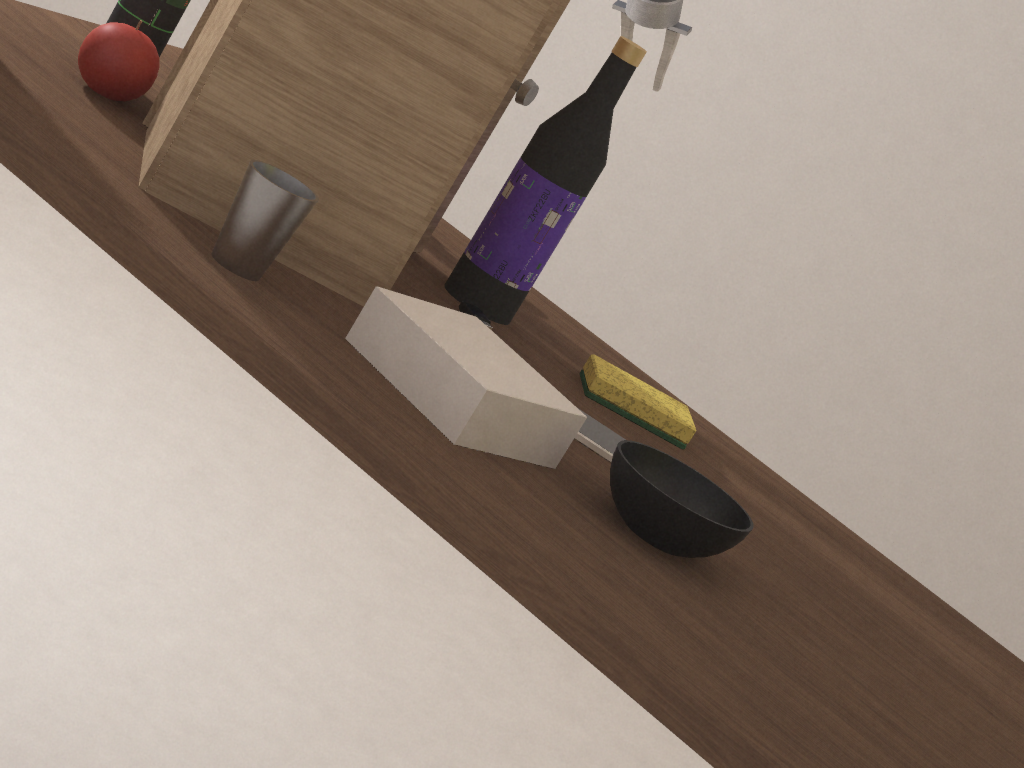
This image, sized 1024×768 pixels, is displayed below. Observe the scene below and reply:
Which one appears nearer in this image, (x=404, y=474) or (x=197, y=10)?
(x=404, y=474)

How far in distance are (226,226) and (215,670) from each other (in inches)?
63.74

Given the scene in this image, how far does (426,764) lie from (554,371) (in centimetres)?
144.8

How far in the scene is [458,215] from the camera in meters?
5.403

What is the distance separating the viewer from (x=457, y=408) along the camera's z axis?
1.967 meters

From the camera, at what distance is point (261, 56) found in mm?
2107

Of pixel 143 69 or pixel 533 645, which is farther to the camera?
pixel 533 645

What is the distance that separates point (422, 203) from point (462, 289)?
0.249 meters

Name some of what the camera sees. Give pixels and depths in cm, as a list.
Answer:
- sponge (637,401): 234.6 cm
- bottle (542,195): 237.1 cm

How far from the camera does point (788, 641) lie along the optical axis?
198.3 centimetres

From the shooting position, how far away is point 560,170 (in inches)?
93.06

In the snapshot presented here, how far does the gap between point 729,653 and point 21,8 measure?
1.095 metres

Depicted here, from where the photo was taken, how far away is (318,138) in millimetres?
2136

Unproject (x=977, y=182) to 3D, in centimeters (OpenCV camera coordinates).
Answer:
(96.5, -41.8, 506.7)

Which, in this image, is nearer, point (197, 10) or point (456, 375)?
point (456, 375)

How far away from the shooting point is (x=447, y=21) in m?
2.114

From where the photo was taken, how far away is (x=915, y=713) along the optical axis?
1998 millimetres

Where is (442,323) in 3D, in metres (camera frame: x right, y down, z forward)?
(-0.059, -0.051, 2.060)
